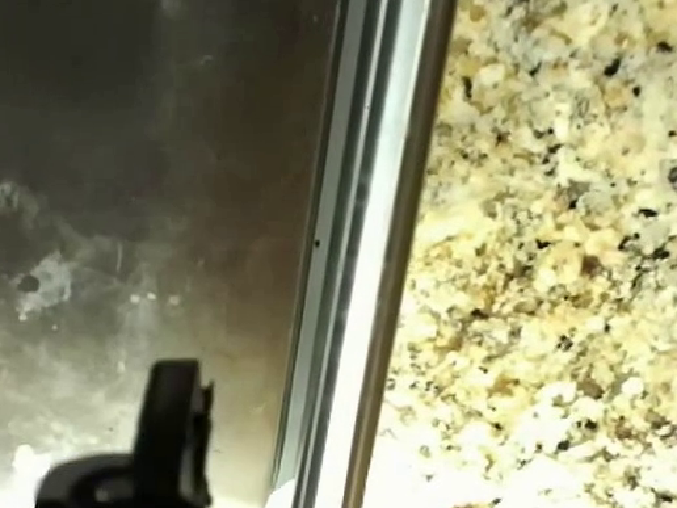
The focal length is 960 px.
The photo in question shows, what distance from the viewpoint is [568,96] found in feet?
1.414

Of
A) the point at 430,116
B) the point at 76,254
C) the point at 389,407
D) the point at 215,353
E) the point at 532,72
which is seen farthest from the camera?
the point at 389,407

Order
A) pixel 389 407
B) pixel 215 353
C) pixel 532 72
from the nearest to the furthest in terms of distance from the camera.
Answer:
pixel 215 353 → pixel 532 72 → pixel 389 407

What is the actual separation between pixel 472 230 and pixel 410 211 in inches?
8.72

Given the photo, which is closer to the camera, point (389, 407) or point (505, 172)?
point (505, 172)

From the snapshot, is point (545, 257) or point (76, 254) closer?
point (76, 254)

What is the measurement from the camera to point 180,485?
0.401 ft

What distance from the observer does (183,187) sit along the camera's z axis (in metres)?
0.273

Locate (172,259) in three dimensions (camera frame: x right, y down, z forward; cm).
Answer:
(-4.9, 0.2, 27.9)

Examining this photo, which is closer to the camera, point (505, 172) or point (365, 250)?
point (365, 250)

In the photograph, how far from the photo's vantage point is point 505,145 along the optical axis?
434 millimetres

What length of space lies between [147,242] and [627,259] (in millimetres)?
265

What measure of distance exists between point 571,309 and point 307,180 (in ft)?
0.680

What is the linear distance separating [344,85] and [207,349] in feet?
0.300

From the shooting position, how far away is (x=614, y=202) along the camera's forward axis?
17.71 inches

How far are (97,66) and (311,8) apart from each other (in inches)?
2.56

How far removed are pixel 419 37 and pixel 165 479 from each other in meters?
0.124

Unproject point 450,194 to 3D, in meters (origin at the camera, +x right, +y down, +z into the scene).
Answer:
(0.050, -0.026, 0.439)

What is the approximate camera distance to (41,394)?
279mm

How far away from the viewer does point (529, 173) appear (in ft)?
1.444

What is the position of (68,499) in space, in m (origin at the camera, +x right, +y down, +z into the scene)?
(-0.032, 0.029, 0.111)

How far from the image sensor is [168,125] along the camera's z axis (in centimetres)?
26.5

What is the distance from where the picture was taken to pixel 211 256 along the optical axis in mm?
286
